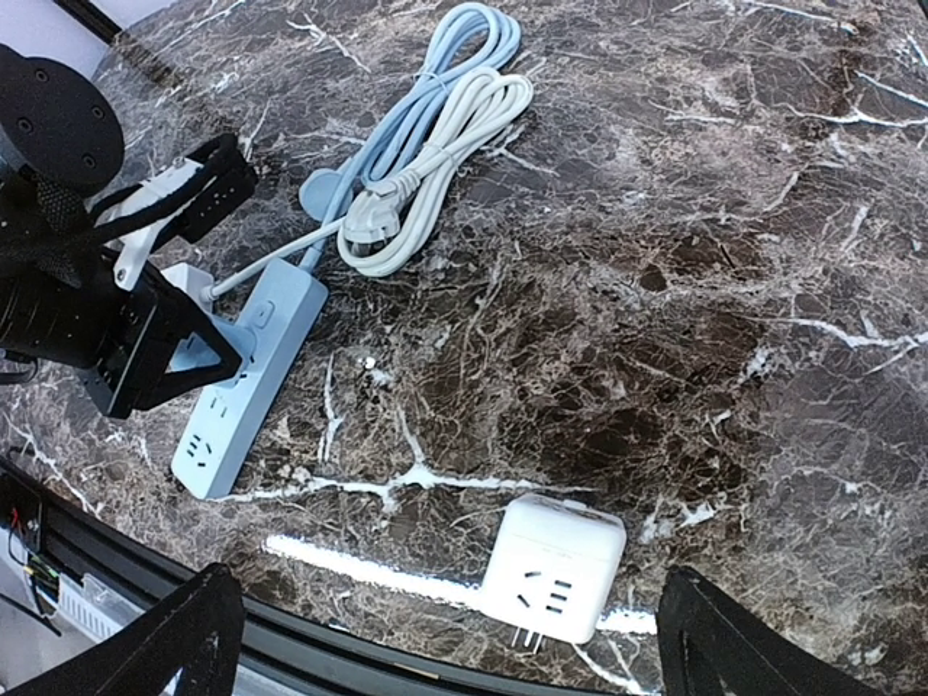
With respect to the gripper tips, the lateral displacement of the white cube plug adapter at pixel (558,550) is 5 centimetres right.
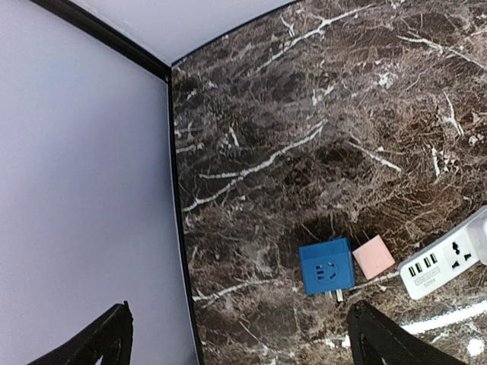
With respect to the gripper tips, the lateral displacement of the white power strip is 25 centimetres right.
